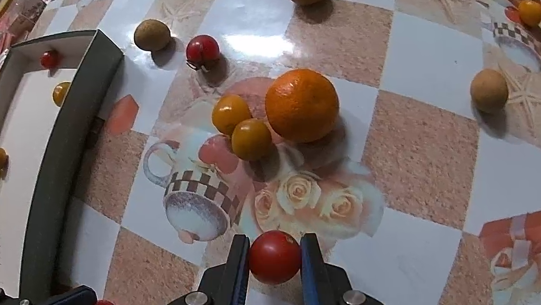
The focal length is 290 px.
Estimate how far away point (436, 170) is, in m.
0.139
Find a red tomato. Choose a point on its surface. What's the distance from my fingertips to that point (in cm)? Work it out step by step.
Where the fingertips would meet: at (275, 250), depth: about 12.9 cm
Red tomato: at (275, 252), depth: about 11.1 cm
Forward = object depth - fingertip depth = 11.1 - 12.9 = -1.8 cm
Right of the fingertips: about 0.0 cm
Down from the fingertips: about -0.4 cm
Total distance = sqrt(forward^2 + right^2 + down^2) = sqrt((-1.8)^2 + 0.0^2 + (-0.4)^2) = 1.8 cm
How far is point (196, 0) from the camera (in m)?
0.199
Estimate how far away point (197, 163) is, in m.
0.169
